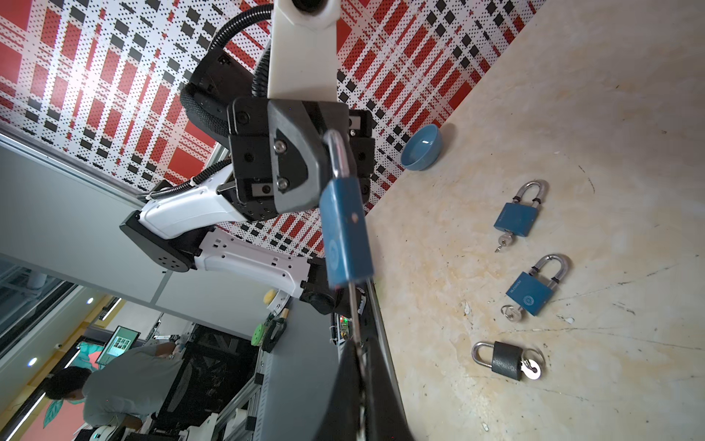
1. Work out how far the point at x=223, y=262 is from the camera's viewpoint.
approximately 0.432 m
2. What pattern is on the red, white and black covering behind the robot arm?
Plaid
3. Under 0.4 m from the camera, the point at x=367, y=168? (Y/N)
Y
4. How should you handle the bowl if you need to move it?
Grip its rim gently
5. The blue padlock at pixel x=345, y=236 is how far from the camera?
approximately 0.082 m
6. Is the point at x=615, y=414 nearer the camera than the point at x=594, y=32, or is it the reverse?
the point at x=615, y=414
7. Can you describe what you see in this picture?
A robot arm holds a blue padlock above a pale marbled table where more padlocks with keys and a blue bowl rest, with a person in the background.
